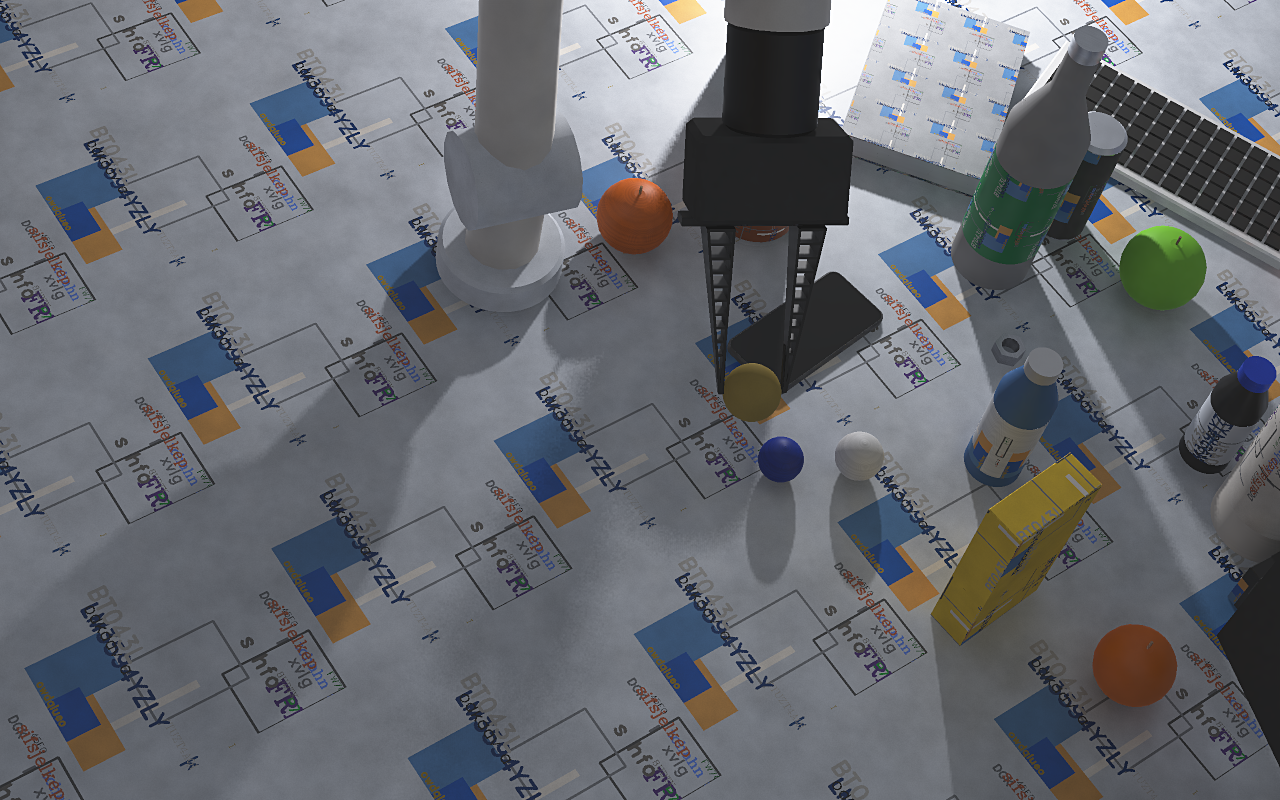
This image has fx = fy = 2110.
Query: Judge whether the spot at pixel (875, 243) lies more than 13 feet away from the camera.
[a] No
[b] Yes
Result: a
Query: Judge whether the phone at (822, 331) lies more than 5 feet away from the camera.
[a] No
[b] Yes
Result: b
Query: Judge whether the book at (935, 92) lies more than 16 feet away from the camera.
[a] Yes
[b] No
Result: b
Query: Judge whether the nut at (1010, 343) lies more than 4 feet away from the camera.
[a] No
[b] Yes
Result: b
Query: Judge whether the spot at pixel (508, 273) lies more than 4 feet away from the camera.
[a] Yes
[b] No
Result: a
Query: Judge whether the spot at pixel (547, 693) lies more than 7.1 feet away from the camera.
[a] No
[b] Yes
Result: a
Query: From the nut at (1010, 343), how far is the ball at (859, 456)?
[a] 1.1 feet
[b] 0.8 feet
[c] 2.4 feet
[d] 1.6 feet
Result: b
